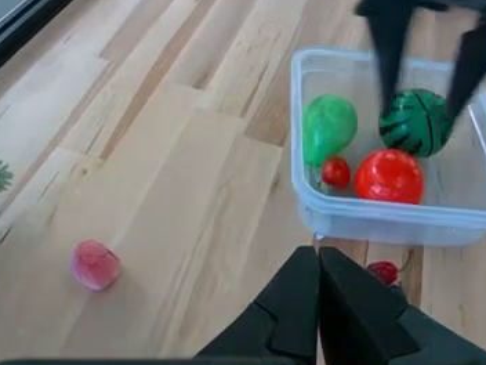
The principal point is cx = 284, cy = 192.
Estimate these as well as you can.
What would the camera-frame (x forward, y right, z down) coordinates of the striped melon ball be, in cm, if you shifted the origin to the gripper's fingertips? (25.7, 9.7, -7.9)
